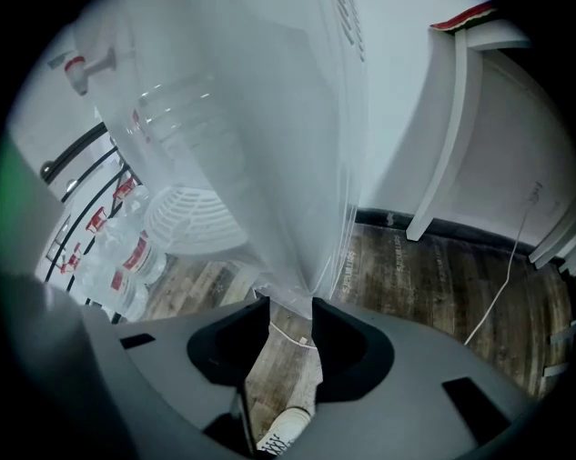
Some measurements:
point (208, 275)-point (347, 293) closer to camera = point (347, 293)
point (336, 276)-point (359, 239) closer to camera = point (336, 276)
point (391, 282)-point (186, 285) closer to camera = point (391, 282)
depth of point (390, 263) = 439 millimetres
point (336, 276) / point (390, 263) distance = 221 millimetres
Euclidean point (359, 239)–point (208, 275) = 715 millimetres
